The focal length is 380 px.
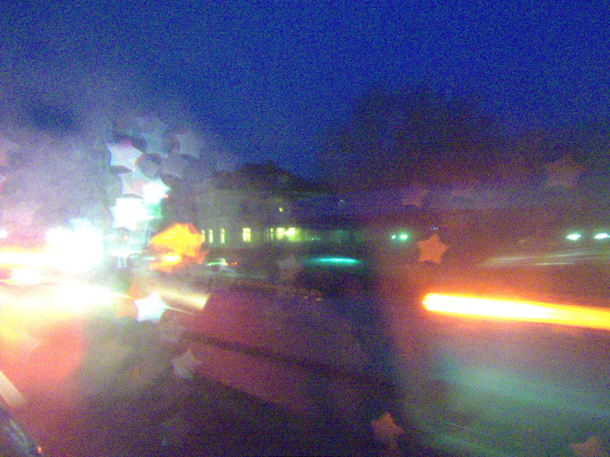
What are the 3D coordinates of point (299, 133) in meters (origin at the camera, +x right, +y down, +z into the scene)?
(-0.04, -0.61, 2.49)

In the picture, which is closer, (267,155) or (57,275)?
(267,155)

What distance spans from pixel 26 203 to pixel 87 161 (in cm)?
667

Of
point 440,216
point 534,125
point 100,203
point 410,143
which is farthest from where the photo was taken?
point 100,203

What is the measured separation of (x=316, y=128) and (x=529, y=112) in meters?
1.16

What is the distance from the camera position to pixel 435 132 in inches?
82.5

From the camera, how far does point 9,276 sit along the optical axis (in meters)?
8.45

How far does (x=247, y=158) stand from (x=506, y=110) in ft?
5.22

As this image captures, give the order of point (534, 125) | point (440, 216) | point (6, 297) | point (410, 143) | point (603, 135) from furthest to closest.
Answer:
point (6, 297) > point (410, 143) > point (440, 216) > point (534, 125) > point (603, 135)

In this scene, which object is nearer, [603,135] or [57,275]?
[603,135]

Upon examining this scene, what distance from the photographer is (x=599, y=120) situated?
5.46 ft

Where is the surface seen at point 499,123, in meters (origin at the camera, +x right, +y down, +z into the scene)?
(1.01, -0.53, 1.98)

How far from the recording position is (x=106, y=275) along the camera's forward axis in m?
14.9

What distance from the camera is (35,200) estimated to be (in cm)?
891

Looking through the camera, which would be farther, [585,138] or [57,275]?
[57,275]

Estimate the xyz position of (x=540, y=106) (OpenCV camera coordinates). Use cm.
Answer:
(112, -56, 180)

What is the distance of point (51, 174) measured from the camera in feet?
29.8

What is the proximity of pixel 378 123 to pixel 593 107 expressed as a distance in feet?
3.48

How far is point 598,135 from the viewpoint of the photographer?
1.66m

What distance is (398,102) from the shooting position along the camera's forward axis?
2.05 m

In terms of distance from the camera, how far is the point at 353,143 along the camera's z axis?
8.11ft

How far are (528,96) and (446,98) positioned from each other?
0.39 m

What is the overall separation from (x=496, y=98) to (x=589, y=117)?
0.40 m
